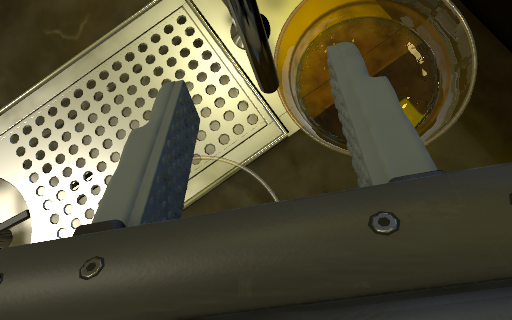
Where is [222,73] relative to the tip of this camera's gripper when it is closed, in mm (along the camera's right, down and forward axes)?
(-33, -52, 206)

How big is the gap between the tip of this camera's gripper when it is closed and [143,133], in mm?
51

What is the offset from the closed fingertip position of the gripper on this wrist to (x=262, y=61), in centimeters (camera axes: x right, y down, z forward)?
(0.2, -1.2, 1.1)

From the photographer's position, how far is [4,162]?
37.5 centimetres

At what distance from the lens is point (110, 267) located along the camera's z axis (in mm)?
66

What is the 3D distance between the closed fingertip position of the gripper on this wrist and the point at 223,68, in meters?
0.22

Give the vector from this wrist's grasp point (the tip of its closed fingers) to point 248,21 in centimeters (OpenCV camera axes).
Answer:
(-0.4, -2.4, -0.4)

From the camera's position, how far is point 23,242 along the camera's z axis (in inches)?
15.51

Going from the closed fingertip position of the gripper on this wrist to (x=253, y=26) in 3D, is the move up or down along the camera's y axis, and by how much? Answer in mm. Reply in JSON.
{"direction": "up", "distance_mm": 22}

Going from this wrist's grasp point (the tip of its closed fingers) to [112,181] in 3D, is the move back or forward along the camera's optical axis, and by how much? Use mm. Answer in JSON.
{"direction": "back", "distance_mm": 43}

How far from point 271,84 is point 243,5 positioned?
1.79 inches

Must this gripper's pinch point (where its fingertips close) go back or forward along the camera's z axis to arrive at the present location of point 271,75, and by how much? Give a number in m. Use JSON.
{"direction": "forward", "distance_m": 0.023}

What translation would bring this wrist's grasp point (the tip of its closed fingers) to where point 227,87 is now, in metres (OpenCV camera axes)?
(-0.028, -0.038, 0.203)

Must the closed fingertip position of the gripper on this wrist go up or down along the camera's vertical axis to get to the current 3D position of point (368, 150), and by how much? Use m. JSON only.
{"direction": "down", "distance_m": 0.027}

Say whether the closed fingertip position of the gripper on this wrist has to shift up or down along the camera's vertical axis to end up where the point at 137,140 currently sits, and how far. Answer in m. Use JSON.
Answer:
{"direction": "down", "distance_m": 0.023}

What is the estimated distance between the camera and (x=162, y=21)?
0.38 m

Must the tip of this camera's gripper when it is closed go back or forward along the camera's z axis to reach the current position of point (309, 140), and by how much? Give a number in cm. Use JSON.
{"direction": "forward", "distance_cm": 18.2}

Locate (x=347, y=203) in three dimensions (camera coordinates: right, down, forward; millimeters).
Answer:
(15, 7, 64)
